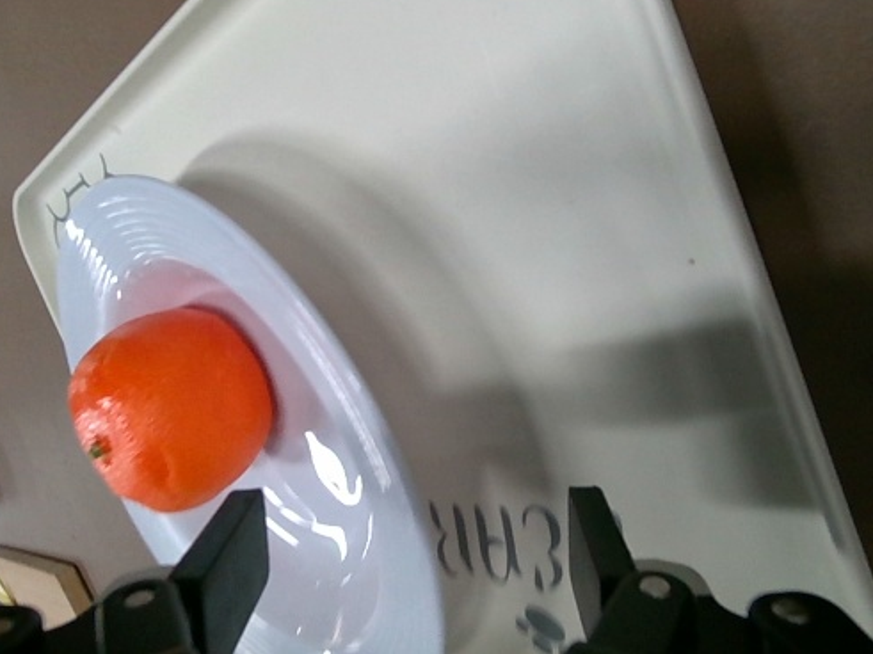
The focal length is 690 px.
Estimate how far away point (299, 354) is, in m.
0.197
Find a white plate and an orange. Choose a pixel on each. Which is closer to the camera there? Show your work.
White plate: pixel (349, 608), depth ≈ 28.0 cm
Orange: pixel (171, 395), depth ≈ 24.2 cm
Depths: 24.2 < 28.0
Closer to the camera: orange
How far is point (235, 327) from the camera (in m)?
0.276
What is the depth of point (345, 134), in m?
0.203
